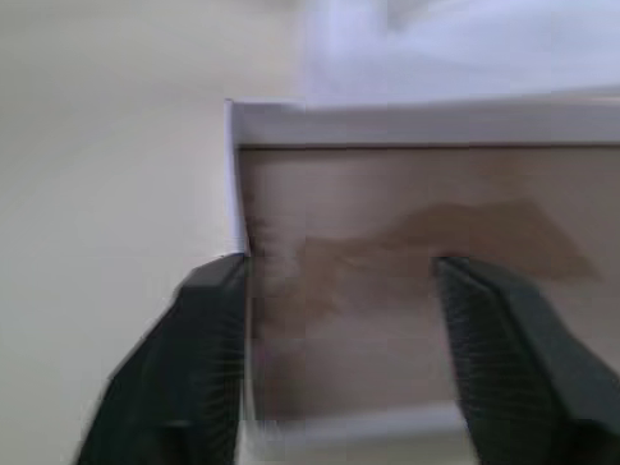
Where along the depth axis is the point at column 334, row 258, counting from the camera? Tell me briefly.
Roughly 14.7 centimeters.
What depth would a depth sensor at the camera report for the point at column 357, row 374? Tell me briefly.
It's 12.4 centimeters away.
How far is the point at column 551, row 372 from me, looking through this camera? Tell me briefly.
Looks like 6.1 centimeters.
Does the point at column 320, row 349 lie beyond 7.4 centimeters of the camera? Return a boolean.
True
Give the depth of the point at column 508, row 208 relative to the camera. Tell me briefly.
The depth is 16.6 centimeters.
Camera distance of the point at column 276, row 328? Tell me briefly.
Looks like 13.1 centimeters.
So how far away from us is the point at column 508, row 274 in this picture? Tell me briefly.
The depth is 8.2 centimeters.
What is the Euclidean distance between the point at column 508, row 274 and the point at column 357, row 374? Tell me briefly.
They're about 5.4 centimeters apart.
